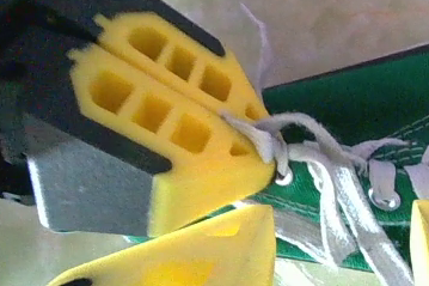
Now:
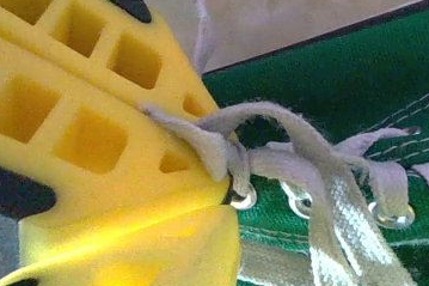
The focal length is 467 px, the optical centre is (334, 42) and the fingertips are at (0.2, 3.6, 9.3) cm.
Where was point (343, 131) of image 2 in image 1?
[361, 136]
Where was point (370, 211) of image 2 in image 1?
[368, 195]
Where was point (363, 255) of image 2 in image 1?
[361, 226]
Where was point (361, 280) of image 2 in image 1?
[359, 244]
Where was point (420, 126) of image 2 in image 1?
[418, 139]
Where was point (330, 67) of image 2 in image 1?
[356, 90]
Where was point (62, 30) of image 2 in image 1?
[171, 63]
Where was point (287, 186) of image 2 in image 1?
[313, 171]
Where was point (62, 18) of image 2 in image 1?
[170, 55]
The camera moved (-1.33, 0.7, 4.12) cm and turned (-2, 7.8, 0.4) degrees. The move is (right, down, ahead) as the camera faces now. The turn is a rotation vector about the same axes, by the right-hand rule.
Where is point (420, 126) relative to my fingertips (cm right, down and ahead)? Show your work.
Match in image 1: (418, 139)
Lens distortion: small
Corrected for the turn = (418, 139) rotated by (2, -7.8, -0.4) degrees = (354, 120)
Parallax in x = 354 - 420 = -66 px
Pixels from centre = 354 - 334 = 20 px
Depth = (focal length * move right - pixels from centre * move ahead) / parallax = (467 * (-1.33) - 20 * 4.12) / (-66) = (-621.11 - 82.4) / (-66) = -703.51 / (-66) = 10.7 cm
Right of the camera = (x - centre x) * depth / focal length = (420 - 334) * 10.7 / 467 = 2.0 cm
Down from the camera = (y - centre y) * depth / focal length = (126 - 42) * 10.7 / 467 = 1.9 cm
From the fingertips = (right, down, depth) - fingertips = (2.0, 1.9, 10.7) - (0.2, 3.6, 9.3) = (1.8, -1.7, 1.4) cm
Between the fingers? no
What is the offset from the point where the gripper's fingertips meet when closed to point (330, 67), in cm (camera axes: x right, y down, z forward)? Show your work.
Match in image 1: (356, 90)
Lens distortion: small
Corrected for the turn = (356, 90) rotated by (2, -7.8, -0.4) degrees = (293, 74)
Parallax in x = 293 - 330 = -37 px
Pixels from centre = 293 - 334 = -41 px
Depth = (focal length * move right - pixels from centre * move ahead) / parallax = (467 * (-1.33) - (-41) * 4.12) / (-37) = (-621.11 - (-168.92)) / (-37) = -452.19 / (-37) = 12.2 cm
Right of the camera = (x - centre x) * depth / focal length = (330 - 334) * 12.2 / 467 = -0.1 cm
Down from the camera = (y - centre y) * depth / focal length = (67 - 42) * 12.2 / 467 = 0.7 cm
From the fingertips = (right, down, depth) - fingertips = (-0.1, 0.7, 12.2) - (0.2, 3.6, 9.3) = (-0.3, -2.9, 2.9) cm
Between the fingers? no
